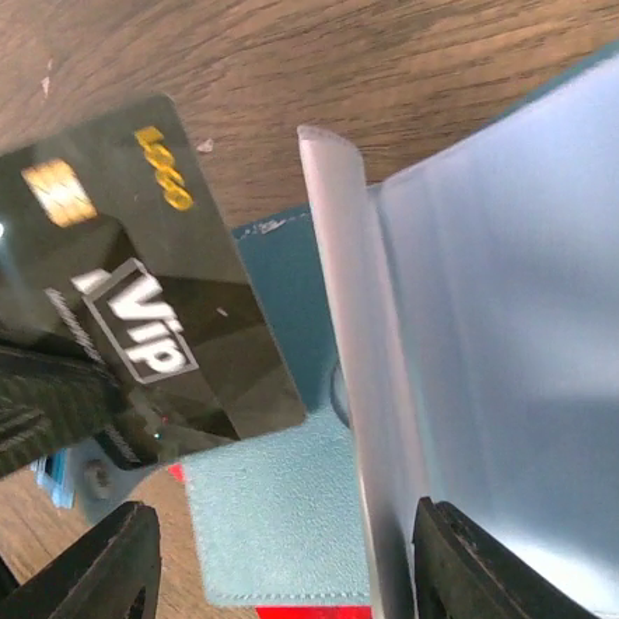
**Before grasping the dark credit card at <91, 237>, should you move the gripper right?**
no

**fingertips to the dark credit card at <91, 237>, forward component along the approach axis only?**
1.3 inches or so.

